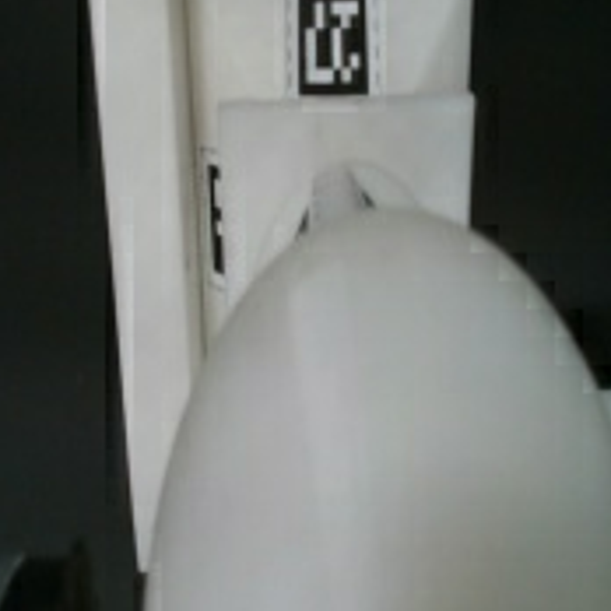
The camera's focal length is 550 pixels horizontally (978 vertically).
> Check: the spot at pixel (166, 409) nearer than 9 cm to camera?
Nope.
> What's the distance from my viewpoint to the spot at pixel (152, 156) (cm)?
Close to 15.4 cm.
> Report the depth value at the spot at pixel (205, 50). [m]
0.167 m, roughly.
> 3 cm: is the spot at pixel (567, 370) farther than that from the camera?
Yep.
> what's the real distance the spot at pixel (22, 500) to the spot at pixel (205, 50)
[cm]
About 11.8 cm, straight-line.
